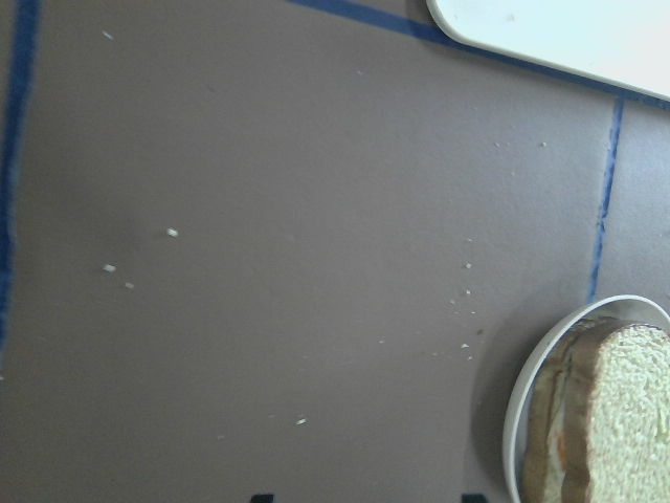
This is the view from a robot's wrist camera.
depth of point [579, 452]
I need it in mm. 325 millimetres.
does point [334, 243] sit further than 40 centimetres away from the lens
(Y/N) N.
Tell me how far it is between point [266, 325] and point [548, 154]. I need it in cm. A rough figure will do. 24 centimetres.
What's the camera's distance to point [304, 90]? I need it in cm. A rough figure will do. 28 centimetres.
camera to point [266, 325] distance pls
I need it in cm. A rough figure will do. 28 centimetres.
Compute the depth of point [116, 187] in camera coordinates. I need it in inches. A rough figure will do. 10 inches.
